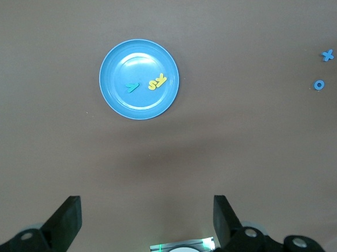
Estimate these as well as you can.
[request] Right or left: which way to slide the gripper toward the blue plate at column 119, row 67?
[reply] left
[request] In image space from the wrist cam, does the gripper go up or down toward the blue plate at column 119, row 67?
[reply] up
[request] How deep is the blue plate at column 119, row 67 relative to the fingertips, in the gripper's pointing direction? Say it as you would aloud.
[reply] forty-one centimetres
